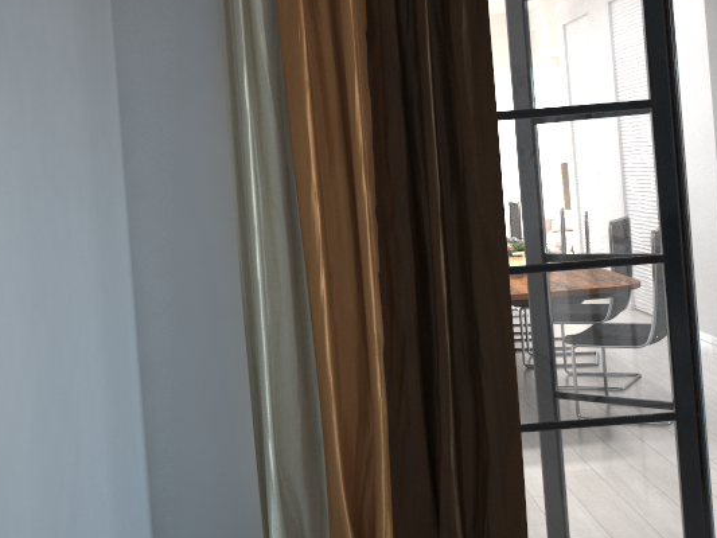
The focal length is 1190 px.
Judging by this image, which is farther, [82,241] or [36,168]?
[82,241]

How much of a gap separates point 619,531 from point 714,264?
4.78 m

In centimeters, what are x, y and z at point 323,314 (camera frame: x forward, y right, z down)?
(362, -11, 13)

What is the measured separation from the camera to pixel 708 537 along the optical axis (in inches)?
162

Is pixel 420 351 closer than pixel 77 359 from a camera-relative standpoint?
No

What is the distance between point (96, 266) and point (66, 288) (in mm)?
418

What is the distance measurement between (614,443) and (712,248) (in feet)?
15.7

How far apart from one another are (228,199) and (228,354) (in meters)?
0.48

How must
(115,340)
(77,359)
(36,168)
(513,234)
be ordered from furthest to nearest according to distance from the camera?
(513,234) → (115,340) → (77,359) → (36,168)

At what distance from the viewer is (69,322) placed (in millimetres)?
2620

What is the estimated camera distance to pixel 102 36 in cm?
341

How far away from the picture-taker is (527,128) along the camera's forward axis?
397cm

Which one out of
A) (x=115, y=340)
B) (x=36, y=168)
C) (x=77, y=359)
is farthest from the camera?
(x=115, y=340)

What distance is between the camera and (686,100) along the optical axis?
8.72m

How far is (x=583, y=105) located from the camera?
3965 mm

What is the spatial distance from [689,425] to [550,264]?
70 cm

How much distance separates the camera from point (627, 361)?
405 cm

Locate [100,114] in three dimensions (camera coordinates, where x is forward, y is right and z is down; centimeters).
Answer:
(326, -72, -43)

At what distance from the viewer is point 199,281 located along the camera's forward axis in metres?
3.72

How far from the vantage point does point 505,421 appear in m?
3.60

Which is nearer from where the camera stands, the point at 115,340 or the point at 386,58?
the point at 115,340

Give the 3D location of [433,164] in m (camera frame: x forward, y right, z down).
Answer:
(3.58, 0.22, -0.31)

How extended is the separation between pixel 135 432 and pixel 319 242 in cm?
78
